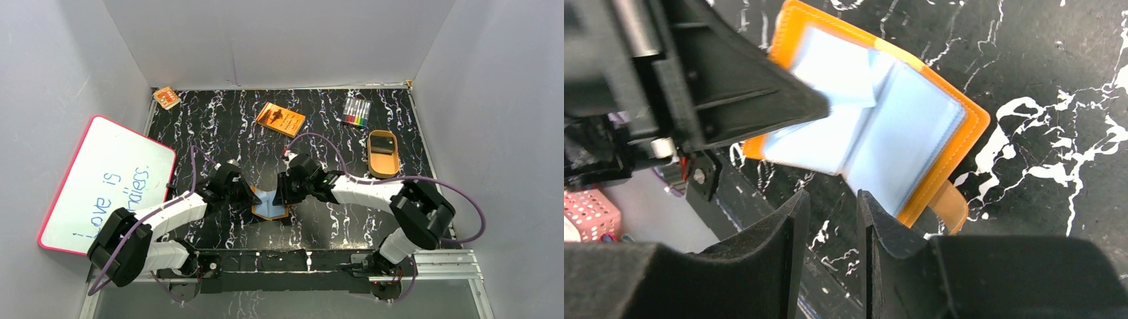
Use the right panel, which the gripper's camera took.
- Sideways adjustment for the orange-tan leather card holder at (911, 133)? Reply in plain English.
- 47 mm to the right, more or less.
- What's the approach-axis offset to the orange-tan leather card holder at (911, 133) from the fingertips? Reply in plain English.
- 42 mm along the approach axis.
